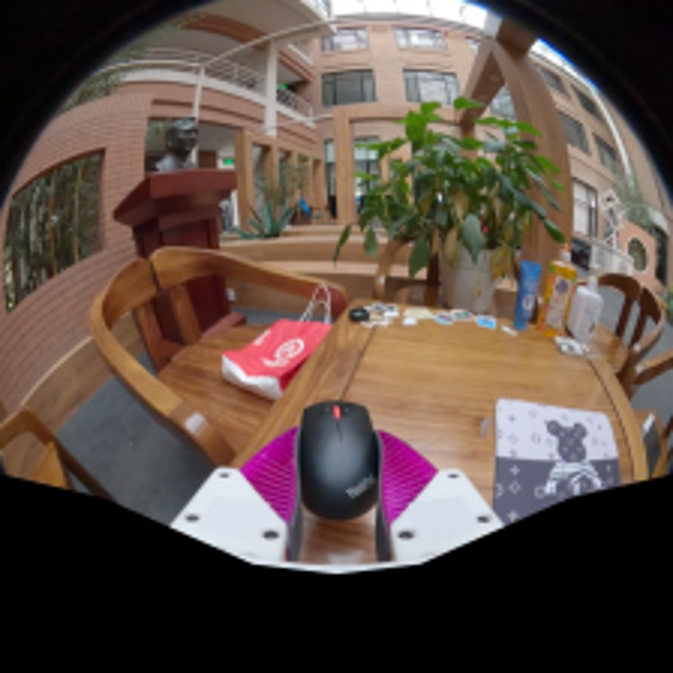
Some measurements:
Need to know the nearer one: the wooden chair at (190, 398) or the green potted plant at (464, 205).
The wooden chair, by the look of it.
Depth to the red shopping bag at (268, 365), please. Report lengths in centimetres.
Estimated at 65.8 centimetres.
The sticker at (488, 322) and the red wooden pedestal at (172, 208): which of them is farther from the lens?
The red wooden pedestal lies farther out.
